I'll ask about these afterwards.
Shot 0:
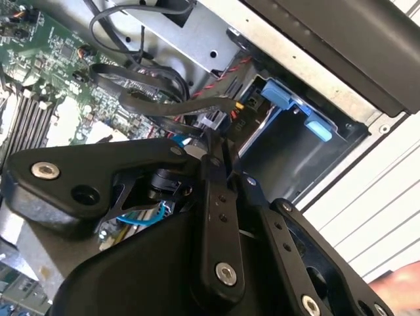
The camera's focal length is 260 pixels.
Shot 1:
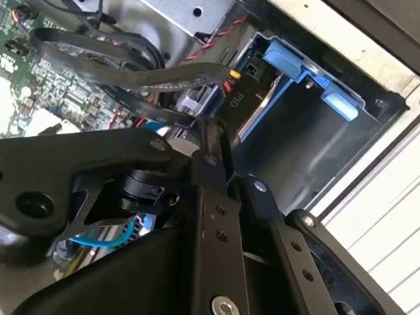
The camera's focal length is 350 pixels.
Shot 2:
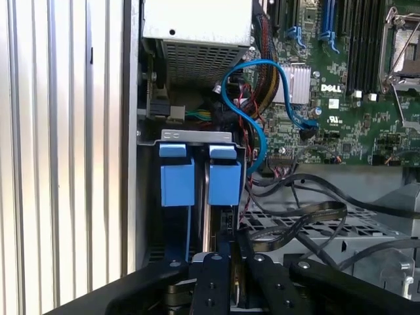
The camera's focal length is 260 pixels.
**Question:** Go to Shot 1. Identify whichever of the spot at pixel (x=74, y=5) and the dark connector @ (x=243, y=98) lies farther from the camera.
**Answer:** For the spot at pixel (x=74, y=5) versus the dark connector @ (x=243, y=98), the deeper object is the spot at pixel (x=74, y=5).

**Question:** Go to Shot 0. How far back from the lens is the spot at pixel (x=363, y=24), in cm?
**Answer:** The depth of the spot at pixel (x=363, y=24) is 11.5 cm.

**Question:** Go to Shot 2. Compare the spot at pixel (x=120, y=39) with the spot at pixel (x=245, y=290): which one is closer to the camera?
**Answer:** Out of the spot at pixel (x=120, y=39) and the spot at pixel (x=245, y=290), closest to the camera is the spot at pixel (x=245, y=290).

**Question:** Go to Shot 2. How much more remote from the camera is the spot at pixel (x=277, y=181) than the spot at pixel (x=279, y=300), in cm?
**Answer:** Relative to the camera, the spot at pixel (x=277, y=181) is deeper than the spot at pixel (x=279, y=300) by 23.1 cm.

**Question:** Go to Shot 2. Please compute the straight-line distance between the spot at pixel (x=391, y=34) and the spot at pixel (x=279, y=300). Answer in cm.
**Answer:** The actual distance between the spot at pixel (x=391, y=34) and the spot at pixel (x=279, y=300) is close to 36.6 cm.

